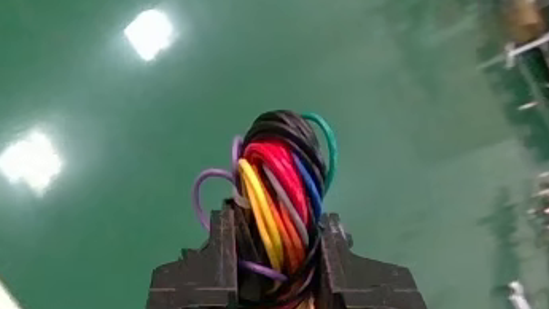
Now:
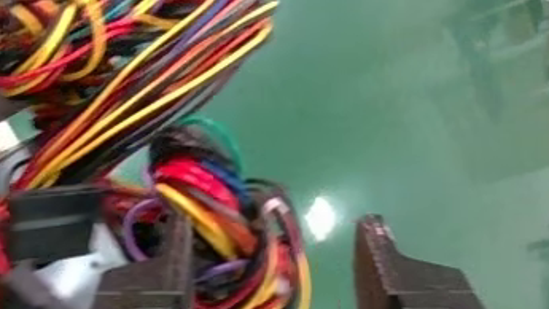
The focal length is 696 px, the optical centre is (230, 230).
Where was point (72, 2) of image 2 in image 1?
out of view
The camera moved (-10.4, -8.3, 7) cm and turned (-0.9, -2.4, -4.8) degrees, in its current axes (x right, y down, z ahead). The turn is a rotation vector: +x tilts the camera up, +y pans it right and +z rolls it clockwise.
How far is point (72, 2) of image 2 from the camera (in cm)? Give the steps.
Match in image 1: out of view, so can't triangulate
Estimated depth ≈ 18.6 cm
